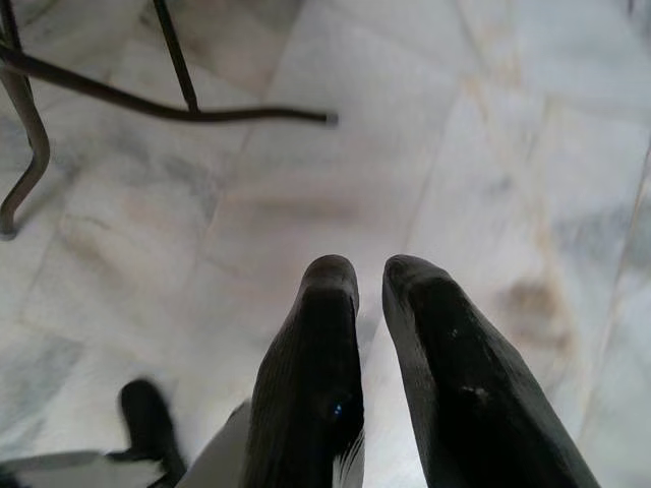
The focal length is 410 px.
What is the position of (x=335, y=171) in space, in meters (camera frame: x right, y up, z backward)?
(0.016, 0.119, -0.721)

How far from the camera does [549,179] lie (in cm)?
68.5

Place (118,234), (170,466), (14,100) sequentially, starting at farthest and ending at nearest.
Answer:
(118,234) > (170,466) > (14,100)

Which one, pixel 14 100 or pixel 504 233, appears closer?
pixel 14 100

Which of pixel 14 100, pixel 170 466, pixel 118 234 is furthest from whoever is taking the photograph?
pixel 118 234

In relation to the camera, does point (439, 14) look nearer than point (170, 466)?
No

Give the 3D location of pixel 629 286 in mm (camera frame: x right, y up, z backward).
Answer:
(477, -75, -639)

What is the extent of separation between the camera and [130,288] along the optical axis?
27.66 inches

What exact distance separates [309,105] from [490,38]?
0.366 metres

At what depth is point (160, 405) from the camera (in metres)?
0.652

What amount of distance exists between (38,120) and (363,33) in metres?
0.593

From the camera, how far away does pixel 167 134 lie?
2.537 ft

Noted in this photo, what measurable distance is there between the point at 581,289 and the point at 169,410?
0.685 meters

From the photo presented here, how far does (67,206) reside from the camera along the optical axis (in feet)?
2.467

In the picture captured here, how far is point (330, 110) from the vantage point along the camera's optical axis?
76.7 centimetres

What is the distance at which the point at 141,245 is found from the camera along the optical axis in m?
0.718

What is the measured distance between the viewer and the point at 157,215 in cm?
72.7

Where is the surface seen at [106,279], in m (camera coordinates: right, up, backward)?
(-0.383, -0.071, -0.711)

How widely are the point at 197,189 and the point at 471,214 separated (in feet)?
1.563

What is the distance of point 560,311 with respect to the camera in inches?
25.23

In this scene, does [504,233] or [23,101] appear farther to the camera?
[504,233]

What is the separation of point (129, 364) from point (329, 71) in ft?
2.107

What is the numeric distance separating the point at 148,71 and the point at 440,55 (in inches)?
23.04
